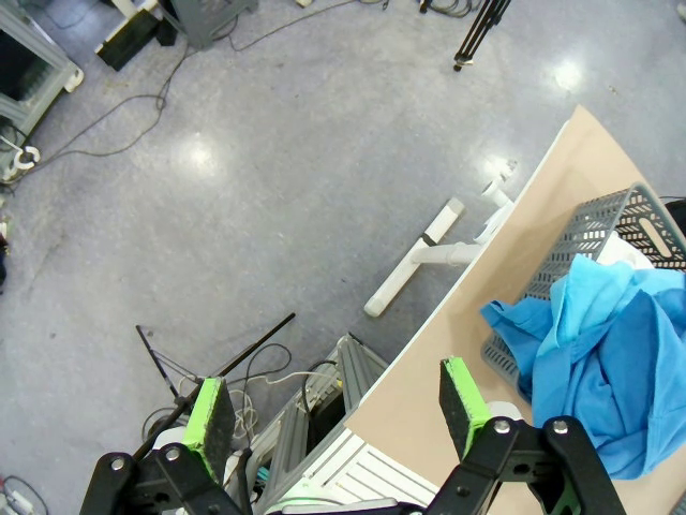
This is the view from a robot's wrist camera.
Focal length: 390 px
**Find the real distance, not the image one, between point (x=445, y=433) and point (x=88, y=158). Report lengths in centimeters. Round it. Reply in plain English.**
Roughly 156 centimeters in a straight line.

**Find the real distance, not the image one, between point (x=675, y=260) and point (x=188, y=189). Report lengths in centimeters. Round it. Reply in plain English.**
Roughly 141 centimeters in a straight line.

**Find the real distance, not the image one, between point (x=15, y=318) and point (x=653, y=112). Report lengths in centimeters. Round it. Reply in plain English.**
Roughly 326 centimeters in a straight line.

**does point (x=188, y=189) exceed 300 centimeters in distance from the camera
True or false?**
False.

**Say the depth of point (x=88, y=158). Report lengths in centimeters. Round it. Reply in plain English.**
129 centimeters, roughly.

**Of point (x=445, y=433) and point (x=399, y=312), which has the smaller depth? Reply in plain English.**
Point (x=445, y=433), I think.

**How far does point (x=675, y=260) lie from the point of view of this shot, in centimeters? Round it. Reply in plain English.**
Approximately 41 centimeters.

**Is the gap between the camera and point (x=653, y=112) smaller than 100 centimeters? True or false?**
False.

